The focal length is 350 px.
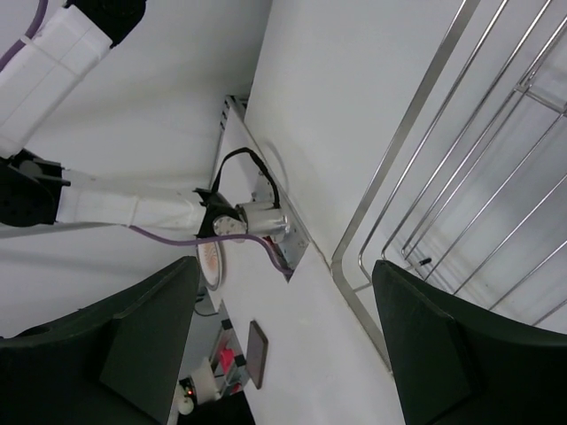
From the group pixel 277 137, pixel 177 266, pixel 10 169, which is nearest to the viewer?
pixel 177 266

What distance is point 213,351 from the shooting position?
107.4 cm

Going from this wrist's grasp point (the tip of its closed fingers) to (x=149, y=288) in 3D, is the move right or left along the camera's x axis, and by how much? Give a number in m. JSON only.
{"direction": "left", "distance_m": 0.040}

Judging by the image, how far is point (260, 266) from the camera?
2.513ft

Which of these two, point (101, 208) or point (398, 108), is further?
point (101, 208)

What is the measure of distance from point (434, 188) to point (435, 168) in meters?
0.020

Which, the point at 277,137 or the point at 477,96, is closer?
the point at 477,96

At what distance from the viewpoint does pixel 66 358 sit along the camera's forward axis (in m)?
0.061

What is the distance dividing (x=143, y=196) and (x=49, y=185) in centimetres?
11.5

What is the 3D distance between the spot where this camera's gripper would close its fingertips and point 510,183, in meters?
0.248

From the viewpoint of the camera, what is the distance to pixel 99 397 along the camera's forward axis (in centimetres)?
7.2

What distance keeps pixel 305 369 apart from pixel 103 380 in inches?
24.91

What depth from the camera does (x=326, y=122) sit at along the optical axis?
1.656ft

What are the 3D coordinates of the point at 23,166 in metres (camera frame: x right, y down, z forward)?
(-0.322, -0.061, 0.416)

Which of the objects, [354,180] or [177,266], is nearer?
[177,266]

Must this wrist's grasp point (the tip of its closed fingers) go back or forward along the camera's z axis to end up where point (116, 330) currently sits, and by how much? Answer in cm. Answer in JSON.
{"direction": "back", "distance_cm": 7.0}

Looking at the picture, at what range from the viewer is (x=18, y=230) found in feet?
2.830

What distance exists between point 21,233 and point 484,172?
3.352ft

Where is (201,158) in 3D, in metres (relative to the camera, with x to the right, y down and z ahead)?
(-0.240, -0.157, 0.946)

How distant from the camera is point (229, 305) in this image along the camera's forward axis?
988mm

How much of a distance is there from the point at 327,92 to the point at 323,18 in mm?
100

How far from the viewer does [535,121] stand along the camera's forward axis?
0.274 m

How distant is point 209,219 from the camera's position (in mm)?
558

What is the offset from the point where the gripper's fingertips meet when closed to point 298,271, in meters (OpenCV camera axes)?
(0.017, 0.077, 0.479)

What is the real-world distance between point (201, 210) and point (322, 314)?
10.21 inches

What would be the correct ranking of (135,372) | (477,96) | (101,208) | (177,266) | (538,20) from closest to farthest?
(135,372)
(177,266)
(538,20)
(477,96)
(101,208)

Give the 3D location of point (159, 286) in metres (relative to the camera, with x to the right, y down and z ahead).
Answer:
(-0.041, 0.022, 0.107)
